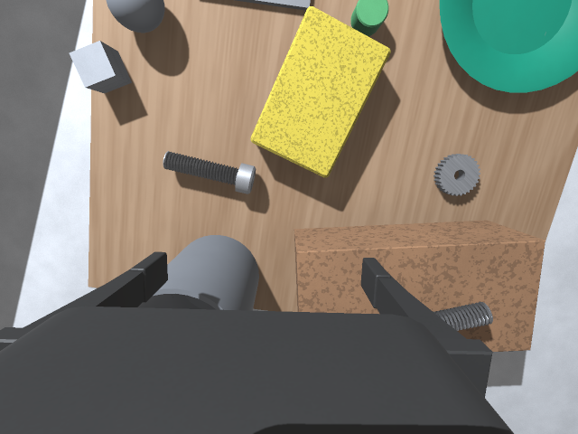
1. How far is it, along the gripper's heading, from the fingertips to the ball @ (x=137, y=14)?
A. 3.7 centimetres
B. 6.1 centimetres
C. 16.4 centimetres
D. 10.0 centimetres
D
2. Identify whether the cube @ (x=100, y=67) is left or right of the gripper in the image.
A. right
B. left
B
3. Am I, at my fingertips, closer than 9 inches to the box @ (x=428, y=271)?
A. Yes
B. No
A
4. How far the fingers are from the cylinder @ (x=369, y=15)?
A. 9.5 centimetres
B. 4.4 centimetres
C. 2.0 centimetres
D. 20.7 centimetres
D
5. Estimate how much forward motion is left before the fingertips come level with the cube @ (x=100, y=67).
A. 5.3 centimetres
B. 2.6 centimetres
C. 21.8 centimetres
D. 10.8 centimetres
D
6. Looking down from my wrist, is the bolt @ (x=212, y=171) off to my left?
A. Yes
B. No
A
